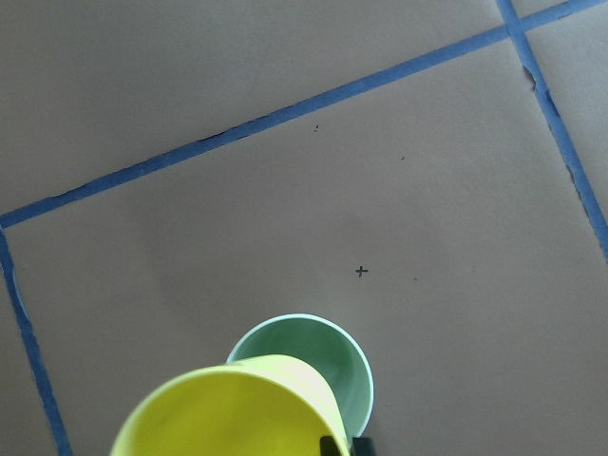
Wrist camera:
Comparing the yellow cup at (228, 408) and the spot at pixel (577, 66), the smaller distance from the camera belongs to the yellow cup at (228, 408).
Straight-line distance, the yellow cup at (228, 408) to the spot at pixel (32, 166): 23.8 cm.
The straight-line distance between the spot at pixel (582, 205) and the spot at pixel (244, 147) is 24.0 cm.
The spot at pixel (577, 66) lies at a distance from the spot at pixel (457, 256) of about 16.1 cm.
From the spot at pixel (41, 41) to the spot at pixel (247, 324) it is 25.8 cm.
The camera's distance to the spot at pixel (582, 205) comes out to 30.4 cm.
